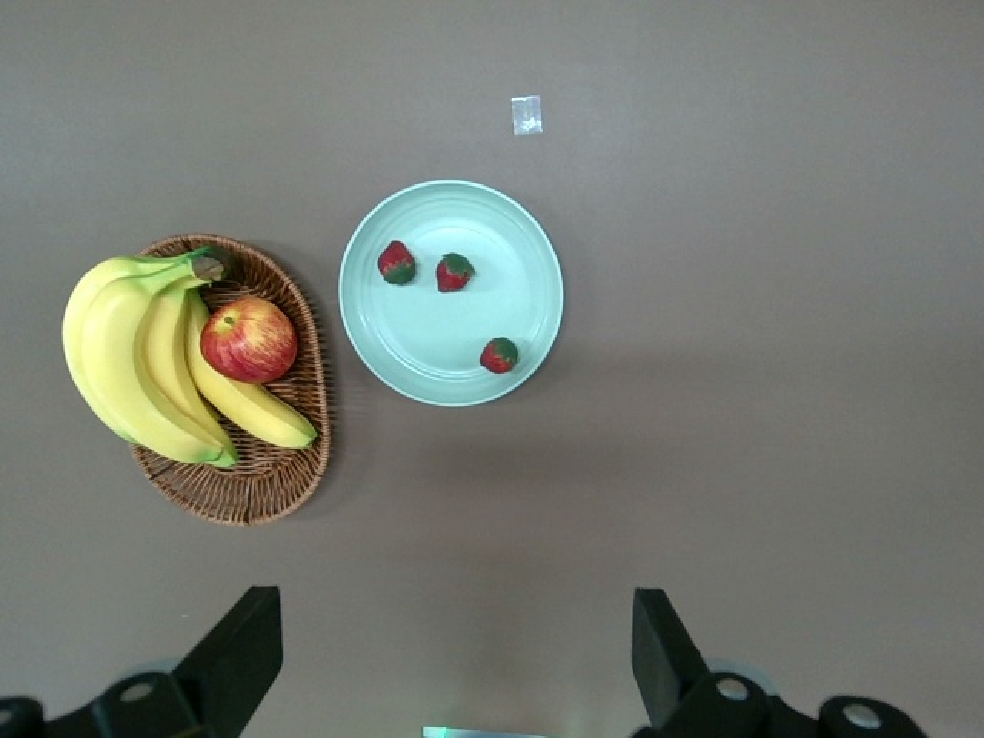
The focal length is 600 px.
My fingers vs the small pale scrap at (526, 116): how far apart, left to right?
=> About 3.5 centimetres right, I think.
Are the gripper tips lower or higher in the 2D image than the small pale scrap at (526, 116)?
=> In the 2D image, the gripper tips appear lower than the small pale scrap at (526, 116).
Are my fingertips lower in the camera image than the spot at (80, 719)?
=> No.
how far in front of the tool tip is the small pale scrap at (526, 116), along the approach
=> Something like 36.4 centimetres.
